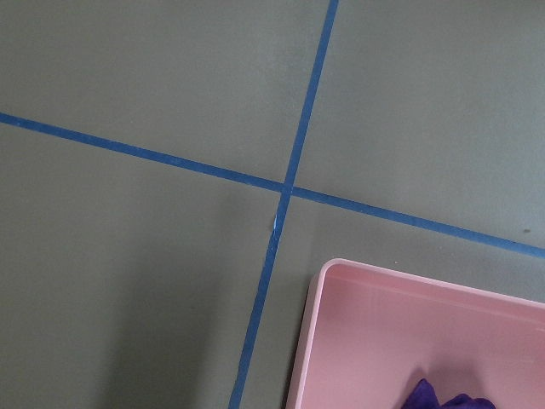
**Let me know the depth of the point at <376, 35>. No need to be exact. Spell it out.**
Four hundred forty-nine millimetres.

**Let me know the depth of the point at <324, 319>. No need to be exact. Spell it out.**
Three hundred eighty-seven millimetres.

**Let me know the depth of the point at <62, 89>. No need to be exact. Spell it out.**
Four hundred sixteen millimetres.

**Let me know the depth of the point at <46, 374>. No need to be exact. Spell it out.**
Three hundred sixty-three millimetres.

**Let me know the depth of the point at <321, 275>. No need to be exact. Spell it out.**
Two hundred ninety-seven millimetres.

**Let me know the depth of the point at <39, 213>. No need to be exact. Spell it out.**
Three hundred ninety-one millimetres.

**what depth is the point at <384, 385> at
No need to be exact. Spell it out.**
Three hundred seventy-eight millimetres.

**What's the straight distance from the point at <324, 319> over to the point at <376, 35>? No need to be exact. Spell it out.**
Three hundred nineteen millimetres.

